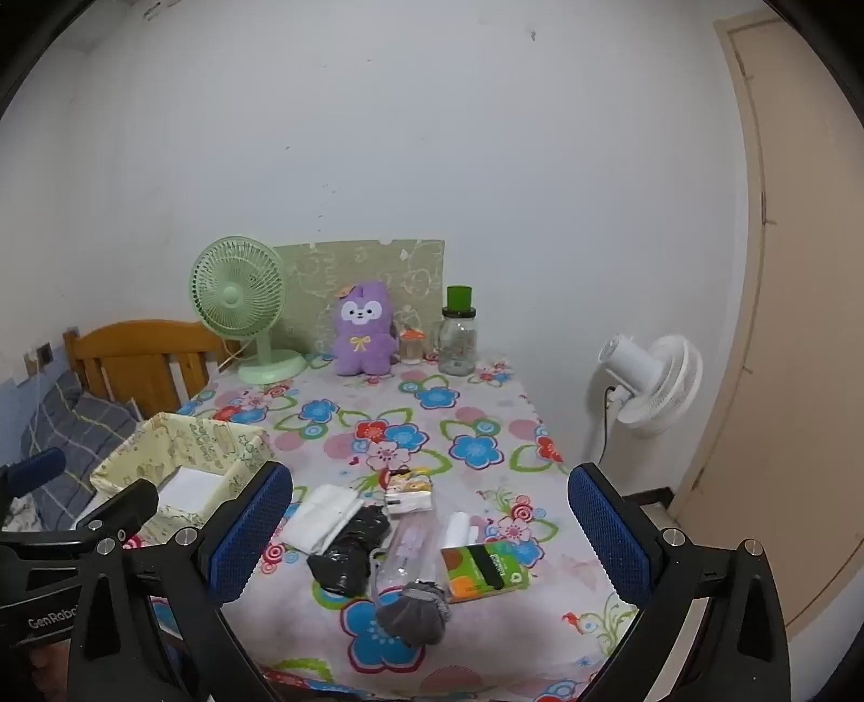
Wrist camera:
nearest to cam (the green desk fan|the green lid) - The green desk fan
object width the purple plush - 0.124 meters
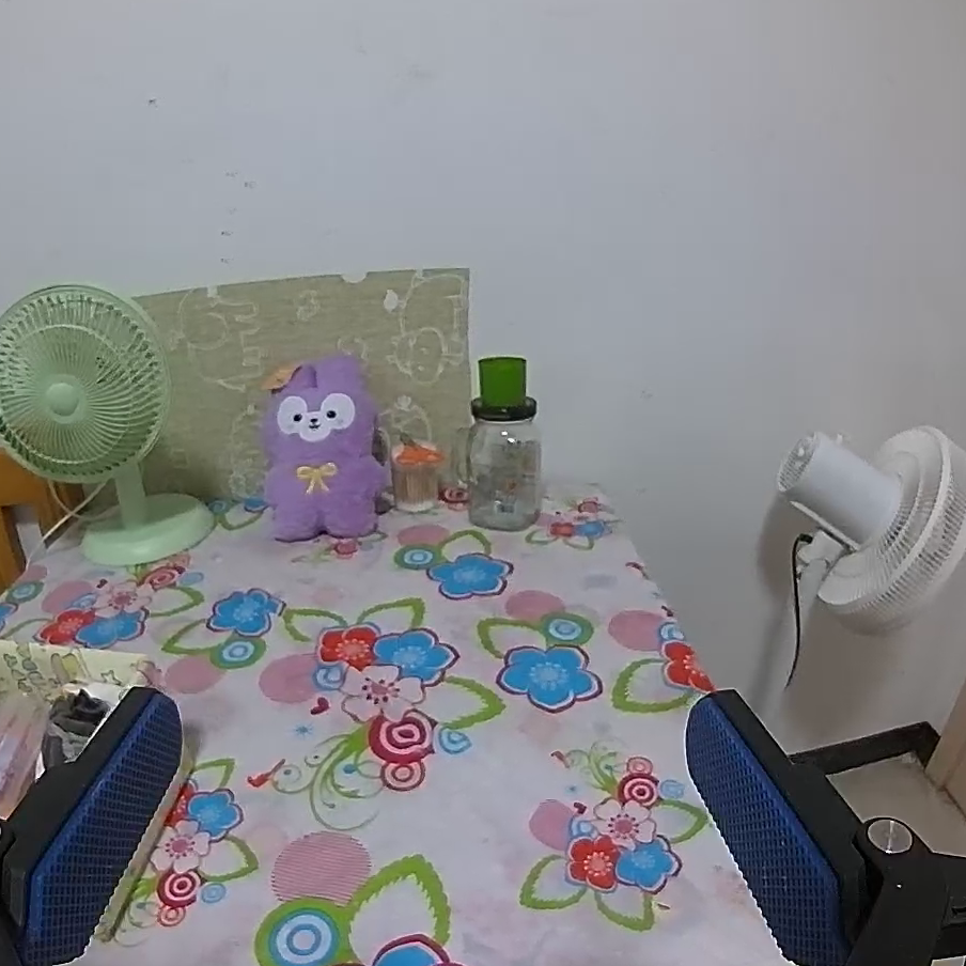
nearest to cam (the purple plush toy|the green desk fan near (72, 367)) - The green desk fan
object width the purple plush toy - 0.124 meters
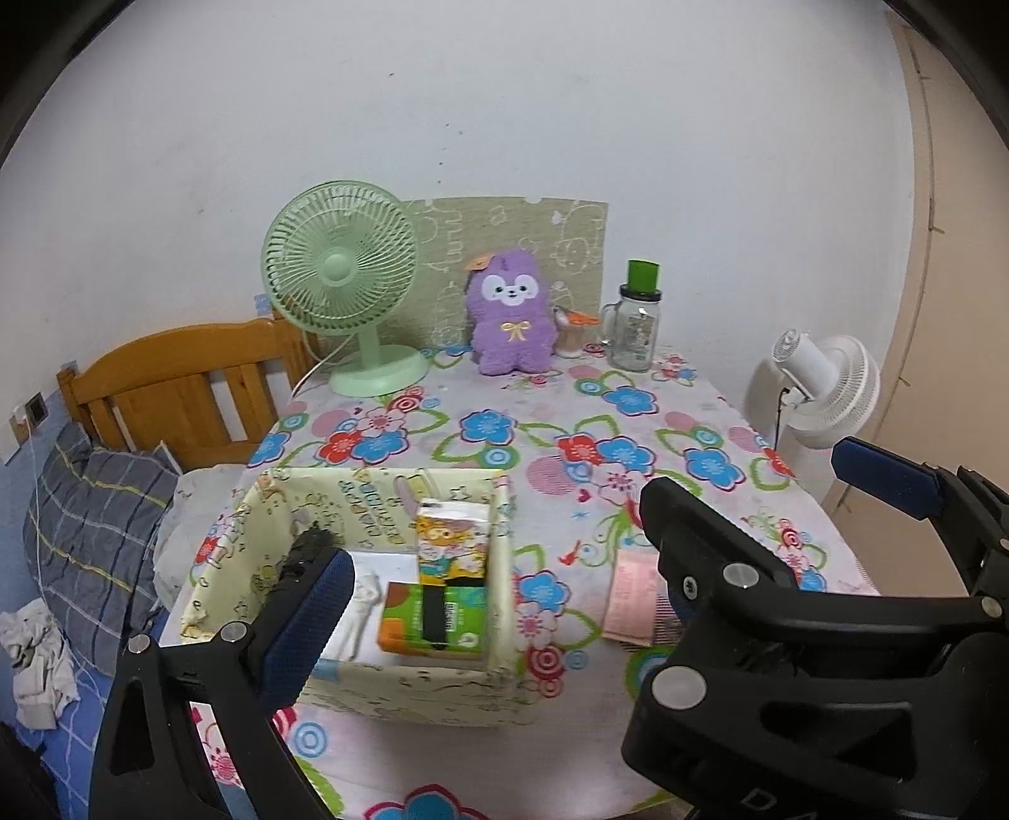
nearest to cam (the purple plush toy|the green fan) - The green fan
